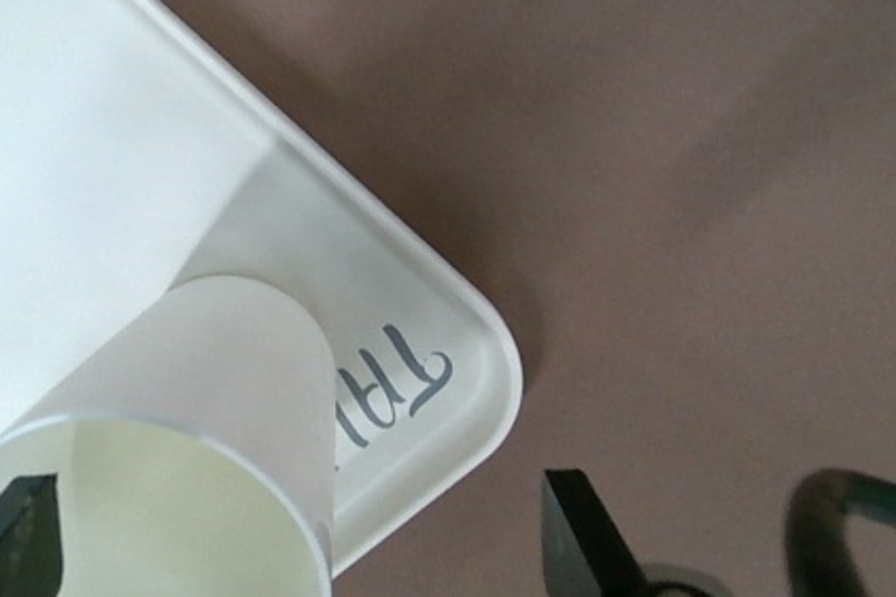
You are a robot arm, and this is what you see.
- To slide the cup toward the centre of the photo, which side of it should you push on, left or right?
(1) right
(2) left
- 2
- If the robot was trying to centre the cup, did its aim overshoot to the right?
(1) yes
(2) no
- 1
